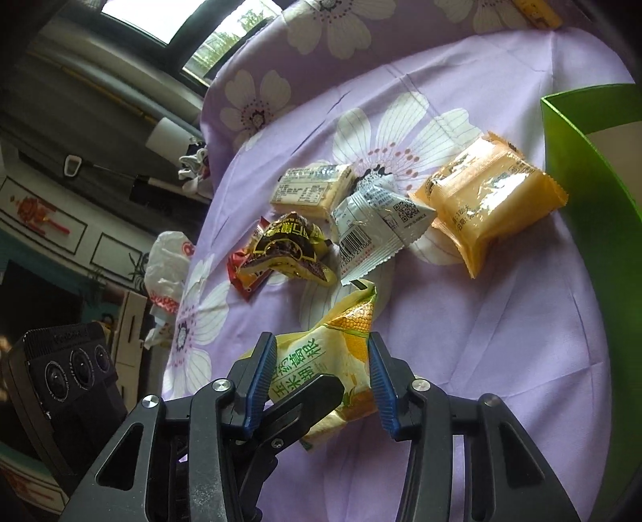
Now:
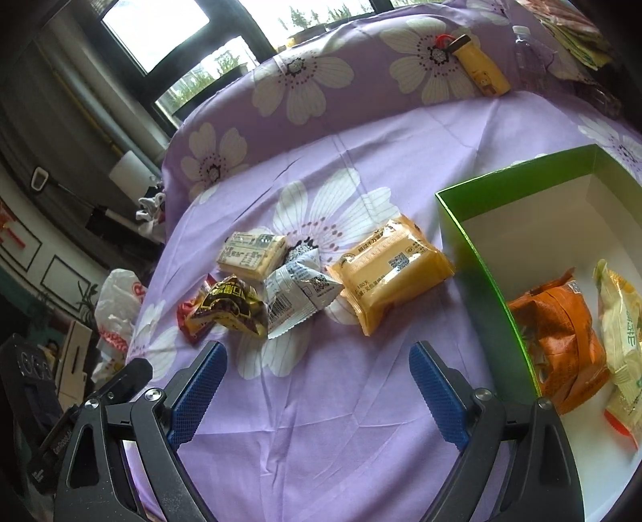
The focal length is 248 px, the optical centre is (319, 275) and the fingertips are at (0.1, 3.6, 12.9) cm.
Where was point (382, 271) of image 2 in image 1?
[484, 194]
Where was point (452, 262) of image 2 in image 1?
[563, 188]
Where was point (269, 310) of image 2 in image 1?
[341, 249]
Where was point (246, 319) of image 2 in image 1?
[311, 262]
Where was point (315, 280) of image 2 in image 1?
[400, 207]
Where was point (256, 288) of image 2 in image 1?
[320, 227]
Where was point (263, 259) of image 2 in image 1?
[326, 193]
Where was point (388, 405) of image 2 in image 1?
[495, 370]
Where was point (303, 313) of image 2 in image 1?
[387, 250]
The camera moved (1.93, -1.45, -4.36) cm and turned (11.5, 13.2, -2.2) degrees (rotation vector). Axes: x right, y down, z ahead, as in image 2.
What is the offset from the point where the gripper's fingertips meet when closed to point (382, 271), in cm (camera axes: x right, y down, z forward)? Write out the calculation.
Match in image 1: (484, 194)
Lens distortion: too large to triangulate
Depth by eye ~ 17.9 cm
Right of the camera = (x - centre x) * depth / focal length = (382 - 319) * 17.9 / 248 = 4.5 cm
Down from the camera = (y - centre y) * depth / focal length = (271 - 275) * 17.9 / 248 = -0.3 cm
From the fingertips = (right, down, depth) - fingertips = (4.5, -0.3, 17.9) - (0.1, 3.6, 12.9) = (4.4, -3.9, 5.0) cm
Would closing now pinch that exact spot? no
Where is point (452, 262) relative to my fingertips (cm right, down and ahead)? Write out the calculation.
Match in image 1: (563, 188)
Lens distortion: too large to triangulate
Depth by eye ~ 16.6 cm
Right of the camera ~ 9.9 cm
Down from the camera ~ -1.0 cm
From the fingertips = (right, down, depth) - fingertips = (9.9, -1.0, 16.6) - (0.1, 3.6, 12.9) = (9.8, -4.6, 3.7) cm
Would closing now pinch that exact spot? no
